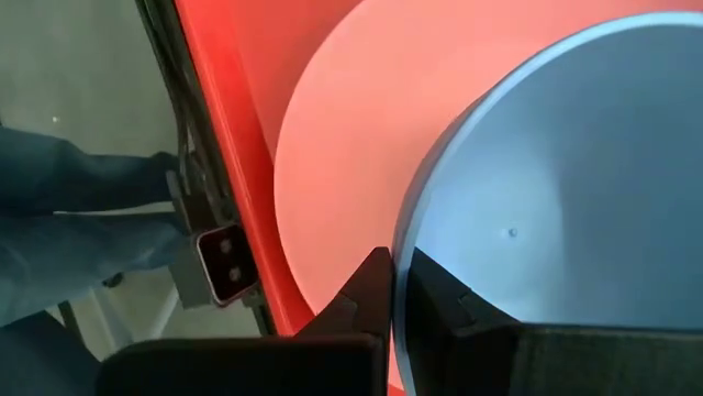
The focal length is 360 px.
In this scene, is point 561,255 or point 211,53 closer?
point 561,255

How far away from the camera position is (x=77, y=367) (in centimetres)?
70.4

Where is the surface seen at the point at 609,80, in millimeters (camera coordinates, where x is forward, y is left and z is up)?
(109, -78, 36)

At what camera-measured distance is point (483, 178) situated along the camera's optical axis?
0.426ft

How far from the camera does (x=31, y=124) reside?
1.384m

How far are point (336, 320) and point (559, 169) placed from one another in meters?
0.113

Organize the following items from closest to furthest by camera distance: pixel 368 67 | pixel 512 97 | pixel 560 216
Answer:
pixel 512 97, pixel 560 216, pixel 368 67

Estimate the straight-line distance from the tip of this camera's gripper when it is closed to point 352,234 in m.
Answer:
0.119

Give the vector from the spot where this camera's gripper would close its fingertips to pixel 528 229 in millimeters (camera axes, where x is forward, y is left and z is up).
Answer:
(34, -58, 6)

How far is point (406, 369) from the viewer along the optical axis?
87 millimetres

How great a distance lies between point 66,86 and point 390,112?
5.248 ft

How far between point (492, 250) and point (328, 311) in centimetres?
9.6

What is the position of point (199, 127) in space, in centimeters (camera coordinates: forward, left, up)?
(24.4, 10.9, 4.9)

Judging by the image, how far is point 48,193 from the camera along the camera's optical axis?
66.6cm

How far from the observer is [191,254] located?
204mm

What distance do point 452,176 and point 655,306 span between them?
9.2 centimetres

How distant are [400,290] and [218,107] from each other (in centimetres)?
18.9

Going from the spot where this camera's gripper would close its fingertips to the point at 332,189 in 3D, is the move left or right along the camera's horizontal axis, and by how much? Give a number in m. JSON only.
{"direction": "left", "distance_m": 0.027}

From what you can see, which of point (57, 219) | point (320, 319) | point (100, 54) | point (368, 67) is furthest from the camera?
point (100, 54)

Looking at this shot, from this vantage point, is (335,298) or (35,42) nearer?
(335,298)

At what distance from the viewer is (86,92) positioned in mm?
1289

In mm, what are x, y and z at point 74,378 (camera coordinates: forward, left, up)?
(684, 552, -350)

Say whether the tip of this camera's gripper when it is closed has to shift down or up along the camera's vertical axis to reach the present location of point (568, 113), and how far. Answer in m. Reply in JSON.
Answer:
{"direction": "up", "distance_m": 0.047}

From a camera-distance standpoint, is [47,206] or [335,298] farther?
[47,206]

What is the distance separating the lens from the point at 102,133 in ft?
4.267

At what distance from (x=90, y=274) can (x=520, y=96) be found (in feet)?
2.555

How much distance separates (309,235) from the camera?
0.226 meters
